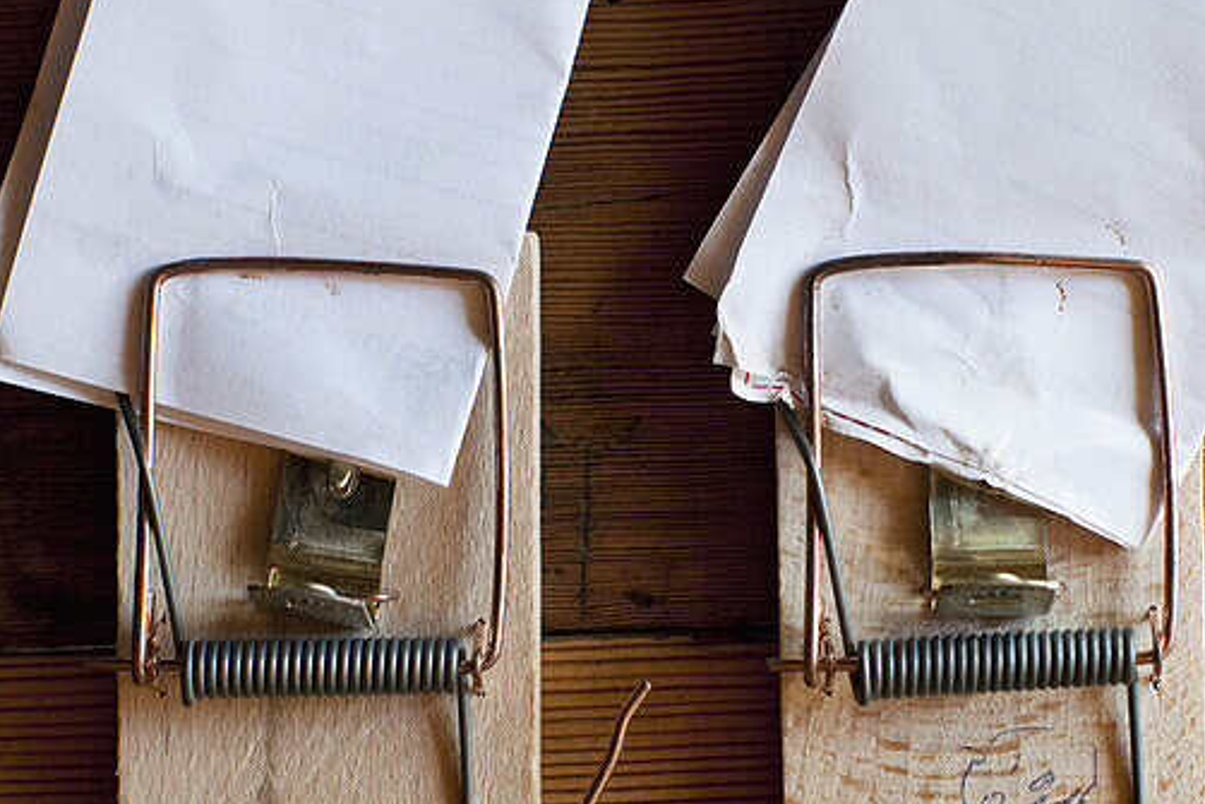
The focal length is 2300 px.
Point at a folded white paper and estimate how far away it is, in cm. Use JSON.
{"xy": [1064, 118], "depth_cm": 24.7}
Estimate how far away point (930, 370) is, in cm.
24.6
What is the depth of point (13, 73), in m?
0.258
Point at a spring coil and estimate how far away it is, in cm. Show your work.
Position in the image: (320, 666)
Opposite edges: (178, 670), (466, 661)
Apparent size = √((466 − 178)² + (670 − 661)²) = 288 px
True size ≈ 3.0 cm
Depth = focal length × true size / apparent size = 2300 × 3.0 / 288 = 24.0 cm
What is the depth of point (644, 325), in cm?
25.7
